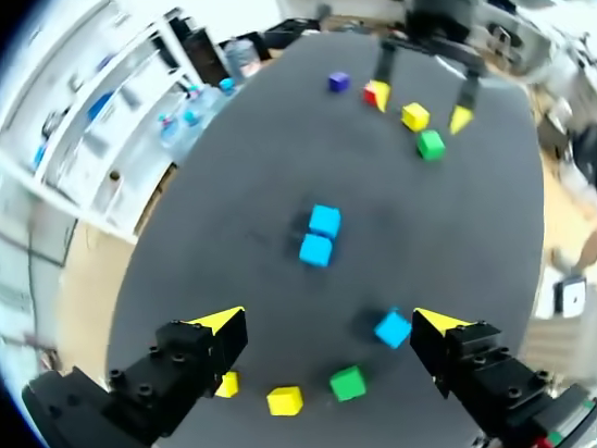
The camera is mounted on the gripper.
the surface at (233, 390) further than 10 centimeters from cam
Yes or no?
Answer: yes
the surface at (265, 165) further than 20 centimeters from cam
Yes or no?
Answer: yes
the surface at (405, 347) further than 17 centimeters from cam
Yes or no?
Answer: yes
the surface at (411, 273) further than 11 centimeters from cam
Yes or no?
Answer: yes
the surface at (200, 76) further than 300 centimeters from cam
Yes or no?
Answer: no
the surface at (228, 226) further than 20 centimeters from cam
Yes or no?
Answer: yes
